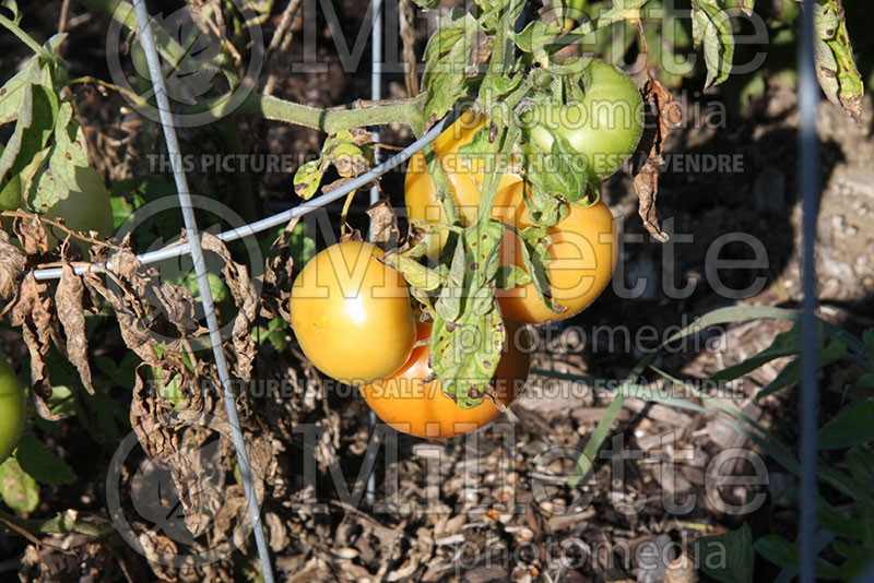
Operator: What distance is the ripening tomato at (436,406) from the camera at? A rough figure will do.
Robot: Roughly 71 cm
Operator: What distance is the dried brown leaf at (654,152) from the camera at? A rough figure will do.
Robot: Roughly 69 cm
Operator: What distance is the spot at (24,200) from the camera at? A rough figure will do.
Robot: Roughly 69 cm
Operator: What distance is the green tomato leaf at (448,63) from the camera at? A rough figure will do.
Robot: Roughly 65 cm
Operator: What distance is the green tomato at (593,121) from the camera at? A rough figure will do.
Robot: Roughly 63 cm
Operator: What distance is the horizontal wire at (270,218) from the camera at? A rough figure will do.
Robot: Roughly 68 cm
